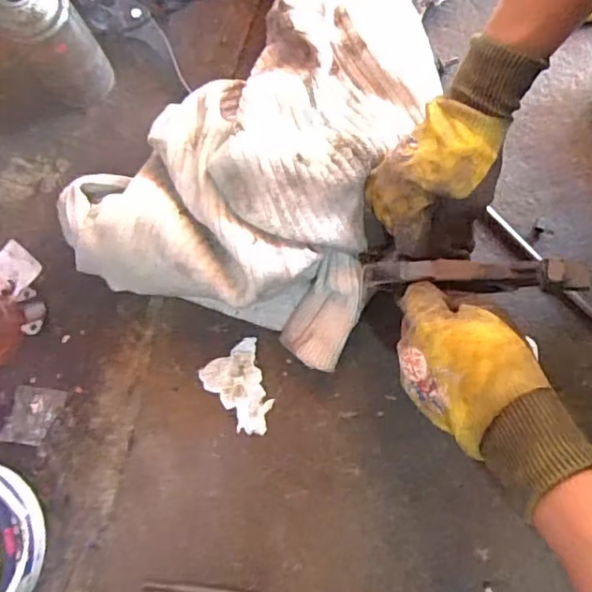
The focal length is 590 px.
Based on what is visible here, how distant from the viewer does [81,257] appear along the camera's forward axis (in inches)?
21.44

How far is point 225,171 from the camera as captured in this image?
1.527 feet

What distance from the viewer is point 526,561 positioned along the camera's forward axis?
511mm

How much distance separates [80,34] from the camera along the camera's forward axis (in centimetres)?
53.2

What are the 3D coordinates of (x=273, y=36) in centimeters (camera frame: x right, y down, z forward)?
(-2.2, -25.4, 55.3)

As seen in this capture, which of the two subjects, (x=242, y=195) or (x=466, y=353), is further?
(x=242, y=195)

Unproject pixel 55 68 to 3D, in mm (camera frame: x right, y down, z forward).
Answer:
(-220, -209, 540)

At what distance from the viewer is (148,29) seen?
60.4 centimetres

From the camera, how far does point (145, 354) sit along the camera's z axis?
0.570 meters

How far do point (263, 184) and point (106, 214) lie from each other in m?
0.144

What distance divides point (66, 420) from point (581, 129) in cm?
56.5

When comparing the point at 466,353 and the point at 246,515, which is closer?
the point at 466,353

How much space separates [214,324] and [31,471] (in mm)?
197

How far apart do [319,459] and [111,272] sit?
9.75 inches

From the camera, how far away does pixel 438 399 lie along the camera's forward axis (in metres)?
0.379

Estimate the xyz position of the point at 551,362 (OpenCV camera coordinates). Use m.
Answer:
(0.233, 0.059, 0.532)

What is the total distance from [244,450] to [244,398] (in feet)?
0.146

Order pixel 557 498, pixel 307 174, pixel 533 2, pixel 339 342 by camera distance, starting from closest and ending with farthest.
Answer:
pixel 557 498, pixel 533 2, pixel 307 174, pixel 339 342

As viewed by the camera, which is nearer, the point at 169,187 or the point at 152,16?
the point at 169,187

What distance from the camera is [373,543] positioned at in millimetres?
528

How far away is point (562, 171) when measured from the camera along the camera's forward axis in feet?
1.841

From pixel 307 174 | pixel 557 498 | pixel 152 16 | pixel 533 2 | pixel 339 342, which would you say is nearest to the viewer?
pixel 557 498

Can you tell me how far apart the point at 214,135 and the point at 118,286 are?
166mm
